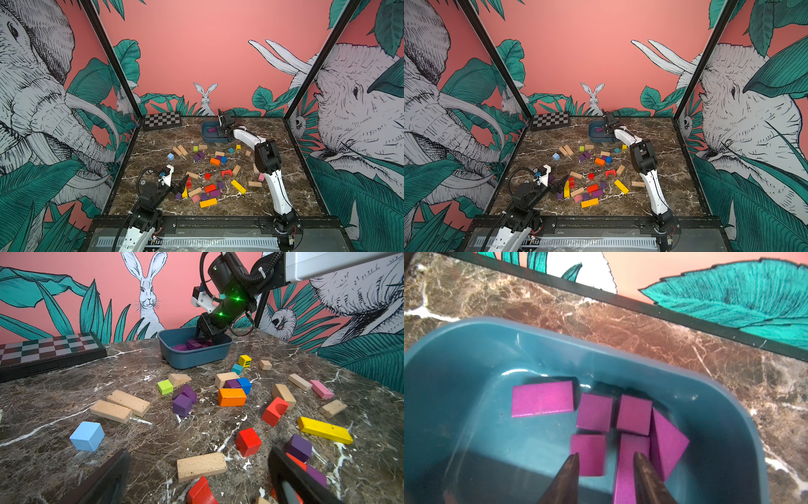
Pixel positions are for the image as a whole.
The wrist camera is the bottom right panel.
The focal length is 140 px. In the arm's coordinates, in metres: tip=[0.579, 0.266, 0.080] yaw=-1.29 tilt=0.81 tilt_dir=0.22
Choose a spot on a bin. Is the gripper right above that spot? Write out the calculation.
Bin: at (469, 361)
Going straight down, the gripper lands at: (602, 456)
Offset right in the picture ~ -0.120 m
Offset up in the picture ~ 0.072 m
Picture right, in the arm's axes = (cos(yaw), sin(yaw)) = (cos(-1.29), sin(-1.29)) = (0.277, -0.961)
Picture up, in the arm's axes = (-sin(yaw), cos(yaw)) = (0.961, 0.277)
Move = offset right * picture right + offset up * picture up = -0.120 * (0.277, -0.961) + 0.072 * (0.961, 0.277) = (0.036, 0.135) m
Goal = tip + move = (0.579, 0.266) + (0.036, 0.135) = (0.615, 0.401) m
Distance to move = sqrt(0.036**2 + 0.135**2) = 0.140 m
Lined up (within 0.02 m)? 0.140 >= 0.02, so no
